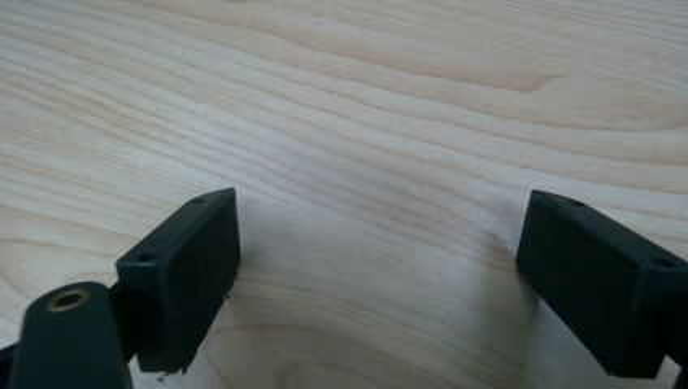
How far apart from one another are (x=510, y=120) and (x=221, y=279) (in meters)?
0.109

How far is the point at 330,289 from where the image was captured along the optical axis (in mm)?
99

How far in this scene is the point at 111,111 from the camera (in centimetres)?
12.9

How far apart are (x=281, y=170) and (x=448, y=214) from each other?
5.5 cm

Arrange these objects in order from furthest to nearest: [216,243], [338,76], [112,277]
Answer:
[338,76]
[112,277]
[216,243]

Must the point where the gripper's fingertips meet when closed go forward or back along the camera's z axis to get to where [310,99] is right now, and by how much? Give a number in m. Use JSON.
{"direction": "forward", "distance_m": 0.018}

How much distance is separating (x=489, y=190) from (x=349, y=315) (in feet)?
0.194

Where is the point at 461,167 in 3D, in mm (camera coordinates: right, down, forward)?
(39, -9, 117)

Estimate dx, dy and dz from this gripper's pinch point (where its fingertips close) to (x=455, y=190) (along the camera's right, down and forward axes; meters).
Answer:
(0.027, -0.010, 0.000)

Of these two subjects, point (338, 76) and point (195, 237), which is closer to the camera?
point (195, 237)

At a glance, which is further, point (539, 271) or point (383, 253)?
point (383, 253)

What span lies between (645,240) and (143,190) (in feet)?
0.428

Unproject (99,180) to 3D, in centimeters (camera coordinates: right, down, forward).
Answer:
(-8.0, -0.5, 11.5)

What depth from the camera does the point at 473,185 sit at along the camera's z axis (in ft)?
0.373

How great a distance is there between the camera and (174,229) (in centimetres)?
6.9

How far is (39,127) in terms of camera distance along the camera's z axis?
0.412ft

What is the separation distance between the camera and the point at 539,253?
8.3 cm

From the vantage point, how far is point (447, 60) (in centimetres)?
13.9

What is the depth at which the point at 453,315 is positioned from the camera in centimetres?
9.5

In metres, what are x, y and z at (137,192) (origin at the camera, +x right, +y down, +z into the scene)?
(-0.066, -0.001, 0.113)

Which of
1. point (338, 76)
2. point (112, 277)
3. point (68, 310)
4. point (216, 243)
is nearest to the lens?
point (68, 310)

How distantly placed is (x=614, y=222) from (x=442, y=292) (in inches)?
1.74

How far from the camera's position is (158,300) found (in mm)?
60

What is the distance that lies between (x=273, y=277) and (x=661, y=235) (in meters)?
0.116

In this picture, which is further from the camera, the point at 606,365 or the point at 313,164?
the point at 313,164

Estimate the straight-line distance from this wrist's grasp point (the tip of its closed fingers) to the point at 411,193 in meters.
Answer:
0.016

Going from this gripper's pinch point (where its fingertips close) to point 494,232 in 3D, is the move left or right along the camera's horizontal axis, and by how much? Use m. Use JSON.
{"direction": "right", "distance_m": 0.037}
